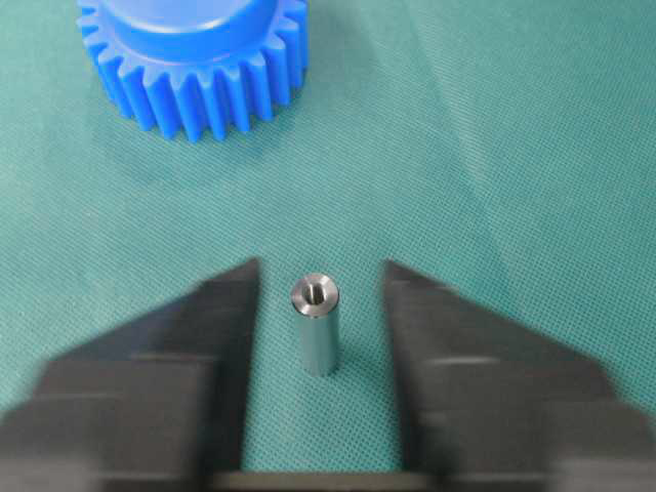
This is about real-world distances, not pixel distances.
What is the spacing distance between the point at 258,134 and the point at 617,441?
18.3 centimetres

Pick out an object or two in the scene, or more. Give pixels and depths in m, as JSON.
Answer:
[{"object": "shaft", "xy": [316, 323], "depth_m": 0.163}]

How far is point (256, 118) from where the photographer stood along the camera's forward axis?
24.3cm

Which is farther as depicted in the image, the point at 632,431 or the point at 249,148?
the point at 249,148

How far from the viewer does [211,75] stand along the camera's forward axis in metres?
0.216

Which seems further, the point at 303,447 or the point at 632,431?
the point at 303,447

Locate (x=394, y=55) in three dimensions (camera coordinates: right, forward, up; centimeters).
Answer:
(2.7, 25.5, 7.7)

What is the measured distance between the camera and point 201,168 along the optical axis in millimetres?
234

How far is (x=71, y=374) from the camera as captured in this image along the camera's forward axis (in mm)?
90

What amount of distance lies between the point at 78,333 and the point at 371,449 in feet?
0.316

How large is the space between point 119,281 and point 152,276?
0.011 m

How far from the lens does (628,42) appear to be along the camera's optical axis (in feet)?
0.839

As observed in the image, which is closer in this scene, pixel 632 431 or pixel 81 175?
pixel 632 431

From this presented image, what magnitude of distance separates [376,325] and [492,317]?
9.4 cm

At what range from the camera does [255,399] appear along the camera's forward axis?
0.197m

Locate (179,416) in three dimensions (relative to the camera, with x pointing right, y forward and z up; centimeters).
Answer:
(-2.0, 9.2, -2.2)

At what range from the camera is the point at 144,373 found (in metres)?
0.091

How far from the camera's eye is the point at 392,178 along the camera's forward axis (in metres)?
0.230
